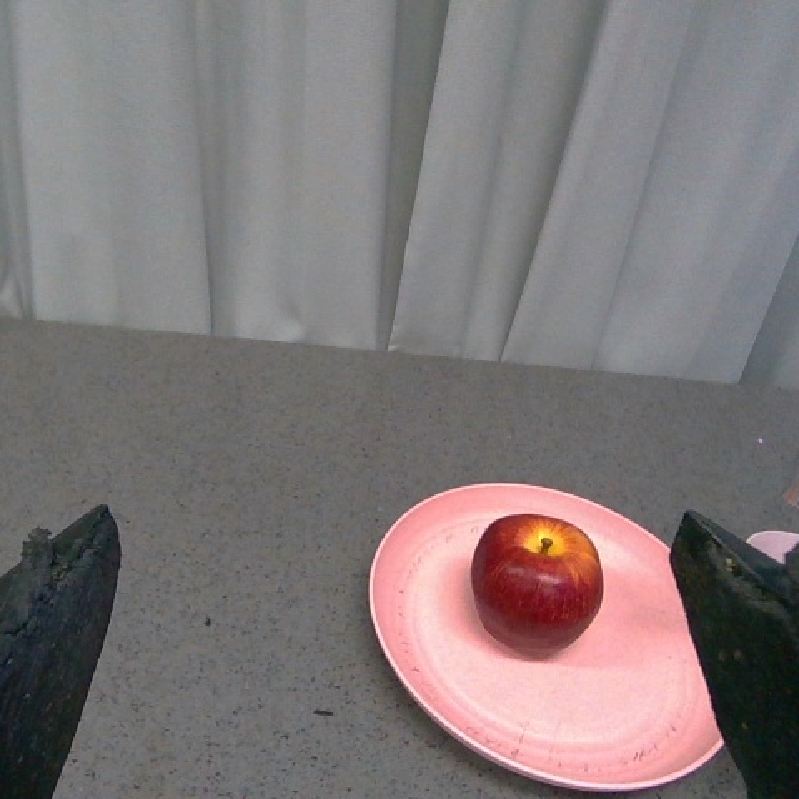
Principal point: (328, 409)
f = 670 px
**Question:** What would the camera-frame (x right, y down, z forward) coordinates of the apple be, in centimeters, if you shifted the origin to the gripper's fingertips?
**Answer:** [10.9, 7.2, 28.0]

